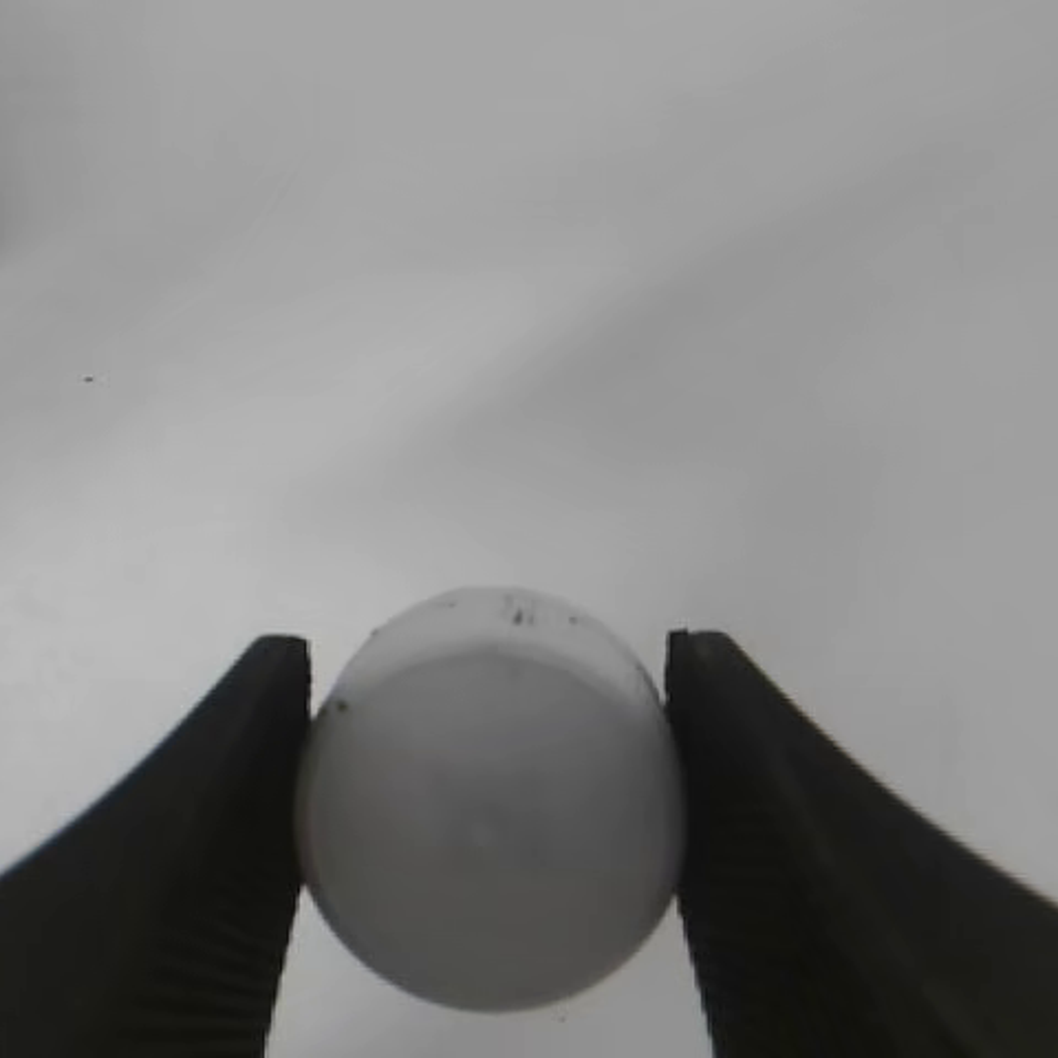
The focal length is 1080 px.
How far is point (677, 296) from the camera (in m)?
0.32
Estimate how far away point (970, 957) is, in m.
0.06
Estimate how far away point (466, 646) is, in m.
0.11
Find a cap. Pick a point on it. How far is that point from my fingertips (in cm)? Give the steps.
Where the fingertips would meet: at (492, 716), depth ≈ 12.1 cm
Cap: at (492, 823), depth ≈ 10.6 cm
Ahead = object depth − fingertip depth = 10.6 − 12.1 = -1.5 cm
Right of the fingertips ≈ 0.0 cm
Down from the fingertips ≈ 0.7 cm
Total distance = √(ahead² + right² + down²) = √((-1.5)² + 0.0² + 0.7²) = 1.7 cm
